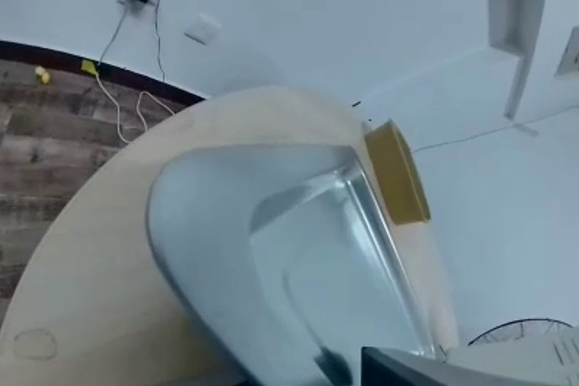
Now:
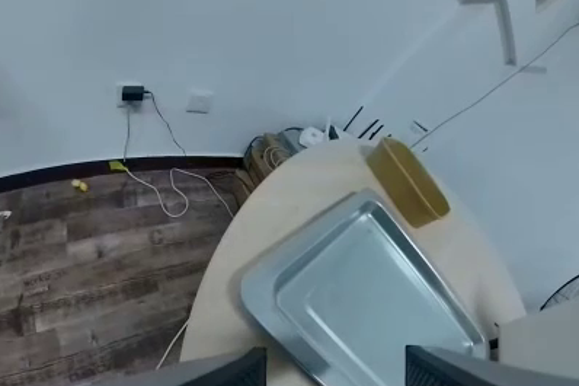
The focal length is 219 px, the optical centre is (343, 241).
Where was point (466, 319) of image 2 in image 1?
[423, 331]
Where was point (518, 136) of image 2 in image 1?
[491, 182]
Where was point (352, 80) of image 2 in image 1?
[360, 72]
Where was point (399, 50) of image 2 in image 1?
[415, 62]
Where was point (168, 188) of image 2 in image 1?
[131, 110]
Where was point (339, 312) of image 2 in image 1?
[296, 280]
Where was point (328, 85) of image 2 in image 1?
[335, 66]
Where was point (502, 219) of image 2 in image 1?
[452, 253]
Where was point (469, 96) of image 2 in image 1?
[459, 132]
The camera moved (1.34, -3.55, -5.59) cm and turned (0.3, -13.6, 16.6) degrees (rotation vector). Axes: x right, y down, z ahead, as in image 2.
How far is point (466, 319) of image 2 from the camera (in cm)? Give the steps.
In image 1: (423, 331)
Lens distortion: too large to triangulate
Depth by eye ≈ 29.0 cm
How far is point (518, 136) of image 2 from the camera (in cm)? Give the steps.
In image 1: (491, 182)
Lens distortion: too large to triangulate
Depth by eye ≈ 114.9 cm
